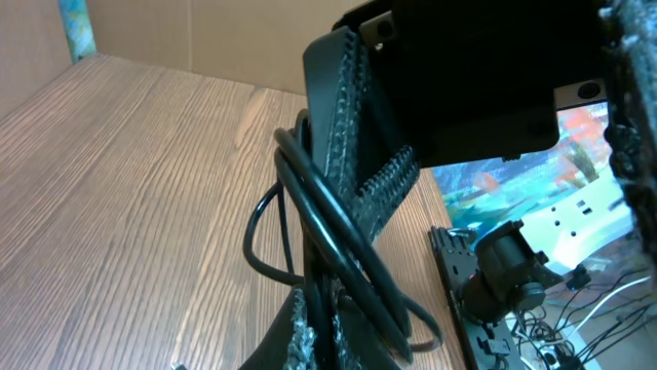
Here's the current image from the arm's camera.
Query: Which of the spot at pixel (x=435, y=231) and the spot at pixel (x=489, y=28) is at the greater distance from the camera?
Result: The spot at pixel (x=435, y=231)
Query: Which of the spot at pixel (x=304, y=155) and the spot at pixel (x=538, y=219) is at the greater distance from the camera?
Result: The spot at pixel (x=538, y=219)
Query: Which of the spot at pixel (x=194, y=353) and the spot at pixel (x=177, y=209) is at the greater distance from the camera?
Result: The spot at pixel (x=177, y=209)
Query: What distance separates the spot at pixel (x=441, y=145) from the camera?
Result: 5.3 inches
